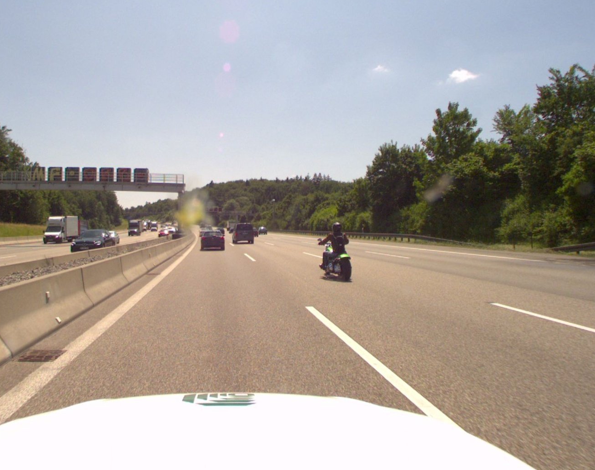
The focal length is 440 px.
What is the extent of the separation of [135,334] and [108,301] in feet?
11.0

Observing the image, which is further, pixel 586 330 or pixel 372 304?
pixel 372 304

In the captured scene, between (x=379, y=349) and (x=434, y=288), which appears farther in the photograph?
(x=434, y=288)

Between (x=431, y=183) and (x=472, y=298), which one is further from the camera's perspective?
(x=431, y=183)

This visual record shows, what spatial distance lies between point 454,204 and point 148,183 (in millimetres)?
30712

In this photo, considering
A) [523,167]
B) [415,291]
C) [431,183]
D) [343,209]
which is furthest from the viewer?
[343,209]

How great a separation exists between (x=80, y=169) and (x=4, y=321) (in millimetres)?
45358

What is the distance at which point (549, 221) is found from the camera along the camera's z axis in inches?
1293

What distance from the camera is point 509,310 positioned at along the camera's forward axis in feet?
27.9

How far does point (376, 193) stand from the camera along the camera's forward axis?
6193cm

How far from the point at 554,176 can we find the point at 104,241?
104 ft

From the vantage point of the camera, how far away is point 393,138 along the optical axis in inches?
2476

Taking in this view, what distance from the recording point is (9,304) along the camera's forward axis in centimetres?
507

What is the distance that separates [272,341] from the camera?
6.02m

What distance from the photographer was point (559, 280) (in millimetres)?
13105

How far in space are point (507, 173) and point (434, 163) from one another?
8.71m

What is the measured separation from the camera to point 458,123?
5034 centimetres

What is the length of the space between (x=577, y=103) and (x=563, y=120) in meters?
1.63

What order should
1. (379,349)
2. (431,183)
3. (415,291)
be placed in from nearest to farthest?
(379,349), (415,291), (431,183)

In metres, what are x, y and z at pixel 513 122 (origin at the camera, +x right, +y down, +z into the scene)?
(19.58, -10.55, 46.19)

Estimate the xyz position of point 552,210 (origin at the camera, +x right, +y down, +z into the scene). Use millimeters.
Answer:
(16941, -1694, 34479)

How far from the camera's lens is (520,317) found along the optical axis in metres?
7.94

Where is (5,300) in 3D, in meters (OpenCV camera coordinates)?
(-3.68, 0.82, 4.98)
